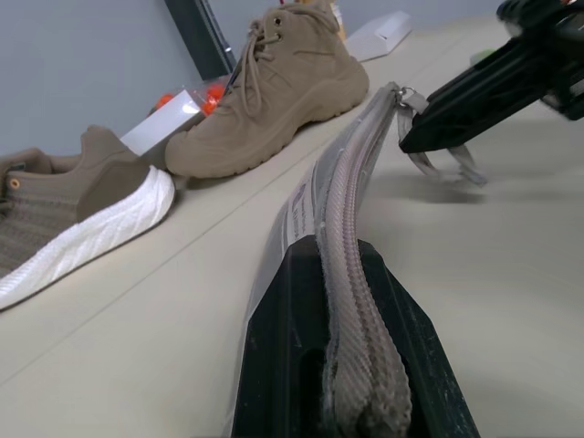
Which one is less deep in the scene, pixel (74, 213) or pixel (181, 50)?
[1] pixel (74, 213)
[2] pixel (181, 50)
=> 1
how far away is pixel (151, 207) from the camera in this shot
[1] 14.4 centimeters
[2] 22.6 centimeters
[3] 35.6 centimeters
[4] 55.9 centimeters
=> 3
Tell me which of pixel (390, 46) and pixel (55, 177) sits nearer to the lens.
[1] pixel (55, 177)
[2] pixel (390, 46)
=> 1
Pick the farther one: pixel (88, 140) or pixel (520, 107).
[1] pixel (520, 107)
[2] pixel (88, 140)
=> 2
